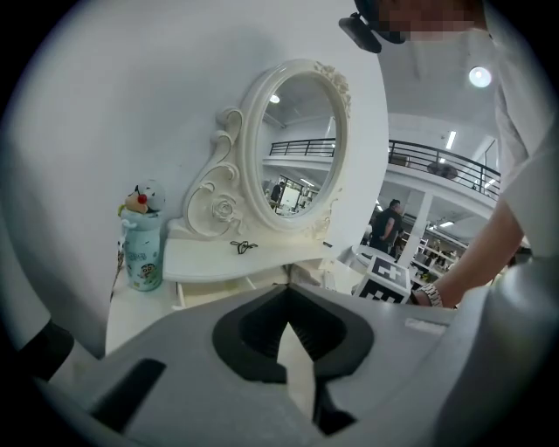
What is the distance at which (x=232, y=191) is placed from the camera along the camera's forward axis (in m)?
0.320

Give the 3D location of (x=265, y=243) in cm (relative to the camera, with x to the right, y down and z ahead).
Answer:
(-6.2, 7.5, 44.9)

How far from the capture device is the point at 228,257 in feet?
0.951

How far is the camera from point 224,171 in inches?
11.17

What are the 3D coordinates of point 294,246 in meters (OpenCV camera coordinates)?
(0.048, 0.103, 0.530)

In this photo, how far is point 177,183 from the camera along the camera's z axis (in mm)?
255

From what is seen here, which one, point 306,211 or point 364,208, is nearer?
point 306,211

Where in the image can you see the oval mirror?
(297, 148)

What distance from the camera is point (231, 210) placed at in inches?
12.30

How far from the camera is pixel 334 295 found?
0.082 meters

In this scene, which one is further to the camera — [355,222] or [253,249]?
[355,222]

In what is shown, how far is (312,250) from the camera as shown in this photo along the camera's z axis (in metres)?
0.562

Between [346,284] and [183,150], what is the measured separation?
731 mm

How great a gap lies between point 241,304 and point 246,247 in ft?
0.937

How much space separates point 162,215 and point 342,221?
0.951 m

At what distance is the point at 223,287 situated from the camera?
0.923 feet

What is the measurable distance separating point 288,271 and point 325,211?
349 mm
